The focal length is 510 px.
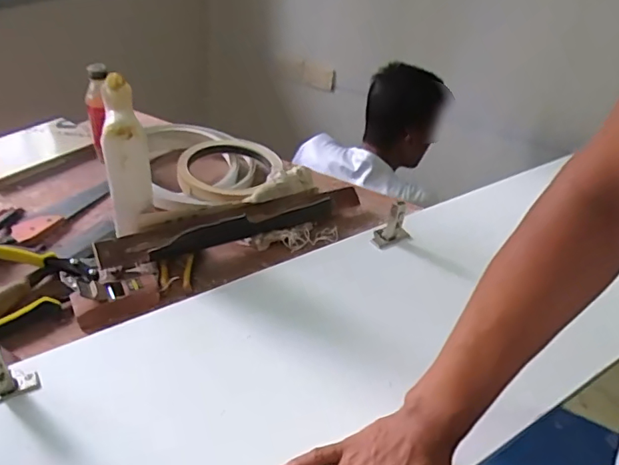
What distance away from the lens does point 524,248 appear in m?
0.401

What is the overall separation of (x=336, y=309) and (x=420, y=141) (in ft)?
2.344

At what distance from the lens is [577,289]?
404mm

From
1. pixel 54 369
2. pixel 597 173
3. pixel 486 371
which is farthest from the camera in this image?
pixel 54 369

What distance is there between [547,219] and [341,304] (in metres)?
0.356

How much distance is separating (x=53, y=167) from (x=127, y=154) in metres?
0.390

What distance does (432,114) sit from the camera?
4.131 ft

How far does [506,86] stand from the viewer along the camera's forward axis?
146.2cm

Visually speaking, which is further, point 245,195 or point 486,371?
point 245,195

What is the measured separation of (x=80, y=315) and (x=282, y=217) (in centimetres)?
33.4

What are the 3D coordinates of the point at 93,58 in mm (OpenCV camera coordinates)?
(-910, -733, 2080)

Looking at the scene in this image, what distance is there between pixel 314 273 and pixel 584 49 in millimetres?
1212

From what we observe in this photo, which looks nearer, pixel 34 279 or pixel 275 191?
pixel 34 279

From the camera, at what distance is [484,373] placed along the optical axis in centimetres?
42.8

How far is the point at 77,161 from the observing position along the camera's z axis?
974 mm

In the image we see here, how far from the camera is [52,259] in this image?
0.688m

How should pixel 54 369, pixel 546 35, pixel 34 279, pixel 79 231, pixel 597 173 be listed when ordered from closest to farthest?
pixel 597 173 → pixel 54 369 → pixel 34 279 → pixel 79 231 → pixel 546 35

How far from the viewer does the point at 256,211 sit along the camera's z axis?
79.9cm

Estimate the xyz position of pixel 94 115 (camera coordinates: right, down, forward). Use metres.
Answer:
(-0.400, -0.217, 0.920)

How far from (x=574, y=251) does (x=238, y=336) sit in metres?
0.391

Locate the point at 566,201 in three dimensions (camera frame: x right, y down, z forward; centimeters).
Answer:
(18.6, -2.2, 38.0)

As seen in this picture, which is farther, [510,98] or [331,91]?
[331,91]

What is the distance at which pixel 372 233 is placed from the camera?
808mm
